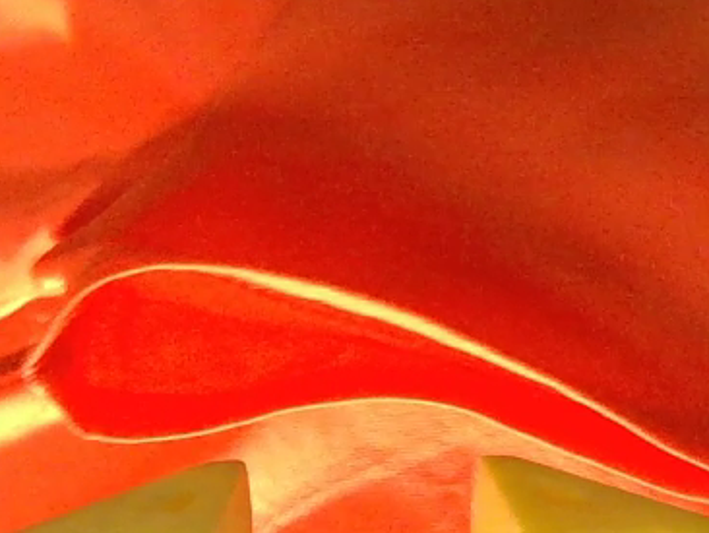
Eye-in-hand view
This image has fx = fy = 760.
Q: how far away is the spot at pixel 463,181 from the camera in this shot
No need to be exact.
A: 15 centimetres
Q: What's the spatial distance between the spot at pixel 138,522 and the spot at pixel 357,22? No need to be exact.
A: 11 centimetres
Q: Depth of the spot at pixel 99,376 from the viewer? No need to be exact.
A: 16 centimetres
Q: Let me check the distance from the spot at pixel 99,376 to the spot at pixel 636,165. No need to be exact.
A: 11 centimetres
